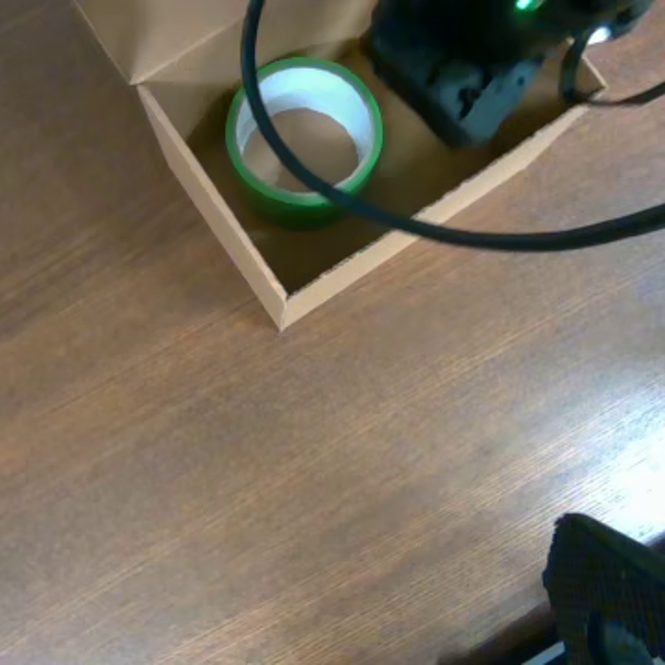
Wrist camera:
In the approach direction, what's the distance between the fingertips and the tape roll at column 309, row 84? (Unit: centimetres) ~33.5 cm
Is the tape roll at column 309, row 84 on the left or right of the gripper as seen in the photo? right
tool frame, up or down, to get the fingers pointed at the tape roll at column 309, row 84 up
